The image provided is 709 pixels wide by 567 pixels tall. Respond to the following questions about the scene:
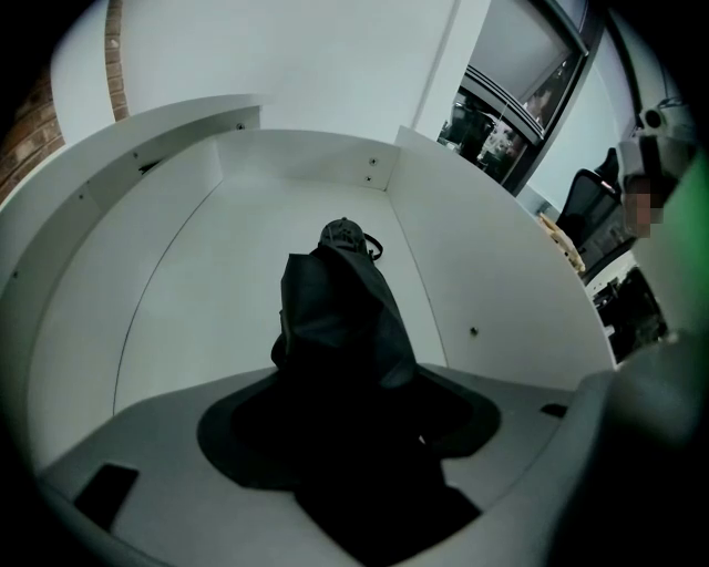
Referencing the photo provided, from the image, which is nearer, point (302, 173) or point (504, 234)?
point (504, 234)

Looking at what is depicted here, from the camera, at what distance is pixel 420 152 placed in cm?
16.9

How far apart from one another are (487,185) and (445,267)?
0.243ft

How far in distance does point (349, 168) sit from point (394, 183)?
0.252 feet

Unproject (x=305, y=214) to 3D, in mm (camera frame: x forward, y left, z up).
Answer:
(195, 61, 86)

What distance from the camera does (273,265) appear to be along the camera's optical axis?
145 millimetres

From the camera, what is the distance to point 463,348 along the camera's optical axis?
0.362 feet

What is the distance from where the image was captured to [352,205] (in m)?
0.226

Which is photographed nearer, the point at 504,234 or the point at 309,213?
the point at 504,234

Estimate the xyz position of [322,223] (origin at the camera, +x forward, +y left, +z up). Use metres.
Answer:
(0.191, 0.037, 0.072)

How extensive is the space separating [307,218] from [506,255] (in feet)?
0.641

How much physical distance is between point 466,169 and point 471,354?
0.146 meters

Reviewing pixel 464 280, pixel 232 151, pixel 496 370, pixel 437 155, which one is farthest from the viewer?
pixel 232 151

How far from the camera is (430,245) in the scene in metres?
0.159

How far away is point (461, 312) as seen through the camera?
0.384 ft

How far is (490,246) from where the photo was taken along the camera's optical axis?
93mm

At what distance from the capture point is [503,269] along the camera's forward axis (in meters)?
0.083

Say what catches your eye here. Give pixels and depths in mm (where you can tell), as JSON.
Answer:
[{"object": "drawer floor", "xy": [211, 299], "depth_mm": 114}, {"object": "folded black umbrella", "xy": [336, 316]}]
